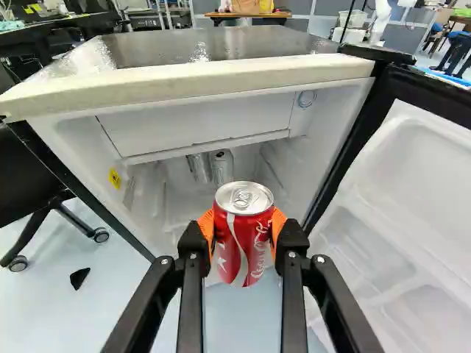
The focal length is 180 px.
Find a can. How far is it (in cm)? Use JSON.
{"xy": [244, 240], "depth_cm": 15.4}
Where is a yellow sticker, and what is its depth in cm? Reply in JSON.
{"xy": [115, 178], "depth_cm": 28.3}
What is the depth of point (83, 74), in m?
0.186
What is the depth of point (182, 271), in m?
0.120
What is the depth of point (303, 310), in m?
0.092
